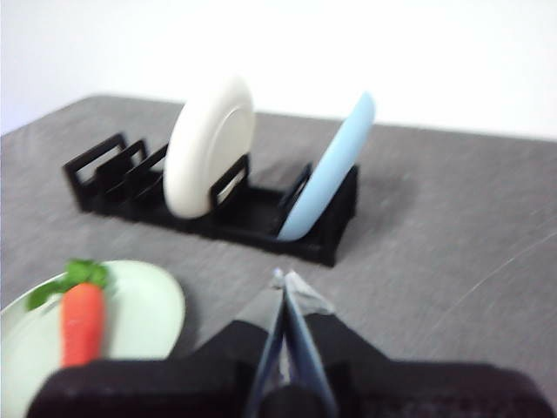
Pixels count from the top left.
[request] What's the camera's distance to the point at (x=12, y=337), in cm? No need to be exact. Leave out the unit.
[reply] 41
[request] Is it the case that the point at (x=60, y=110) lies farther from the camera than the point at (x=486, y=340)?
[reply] Yes.
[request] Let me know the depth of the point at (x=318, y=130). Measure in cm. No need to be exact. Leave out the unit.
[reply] 78
